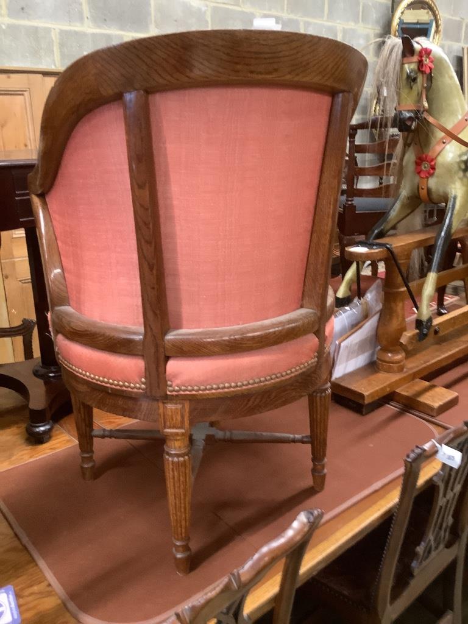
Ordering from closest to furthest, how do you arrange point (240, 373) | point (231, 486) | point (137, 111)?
1. point (137, 111)
2. point (240, 373)
3. point (231, 486)

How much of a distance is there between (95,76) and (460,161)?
1218 mm

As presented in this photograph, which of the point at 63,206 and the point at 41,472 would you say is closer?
the point at 63,206

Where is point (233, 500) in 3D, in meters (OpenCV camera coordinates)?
(0.00, 0.42, 1.21)

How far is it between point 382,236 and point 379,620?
3.73 ft

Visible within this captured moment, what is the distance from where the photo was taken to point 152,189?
0.80m

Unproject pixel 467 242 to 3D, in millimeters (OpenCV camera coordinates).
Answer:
(893, -265, 2088)

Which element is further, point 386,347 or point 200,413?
point 386,347

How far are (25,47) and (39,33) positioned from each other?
0.30ft

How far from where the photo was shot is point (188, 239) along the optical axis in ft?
2.79

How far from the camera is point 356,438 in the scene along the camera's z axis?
1468 millimetres

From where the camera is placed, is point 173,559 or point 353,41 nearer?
point 173,559

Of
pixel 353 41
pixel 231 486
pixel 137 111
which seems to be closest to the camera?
pixel 137 111

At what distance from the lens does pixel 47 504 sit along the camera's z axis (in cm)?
121

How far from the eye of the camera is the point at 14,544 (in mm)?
1105

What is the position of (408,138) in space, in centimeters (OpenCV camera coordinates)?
(54, -54, 170)

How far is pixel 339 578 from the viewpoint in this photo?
4.04ft

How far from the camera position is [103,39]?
254 centimetres

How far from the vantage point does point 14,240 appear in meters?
2.63

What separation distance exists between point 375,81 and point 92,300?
114 centimetres

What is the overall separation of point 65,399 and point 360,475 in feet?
2.77

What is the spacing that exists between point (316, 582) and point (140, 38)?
1.15 metres

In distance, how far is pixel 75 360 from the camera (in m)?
0.97
